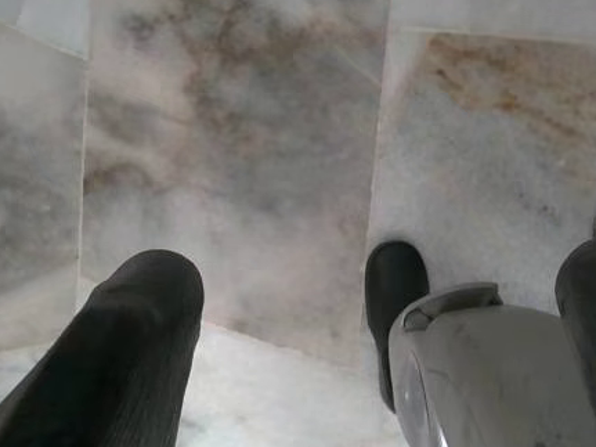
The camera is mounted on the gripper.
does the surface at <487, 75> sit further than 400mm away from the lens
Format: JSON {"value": true}
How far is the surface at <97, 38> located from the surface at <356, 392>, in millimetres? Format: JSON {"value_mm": 459}
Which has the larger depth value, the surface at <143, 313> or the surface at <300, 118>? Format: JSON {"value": "surface at <300, 118>"}
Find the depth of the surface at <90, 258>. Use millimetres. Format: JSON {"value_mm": 613}
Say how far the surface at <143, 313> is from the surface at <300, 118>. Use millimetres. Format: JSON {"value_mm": 526}
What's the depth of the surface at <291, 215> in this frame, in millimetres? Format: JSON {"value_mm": 595}
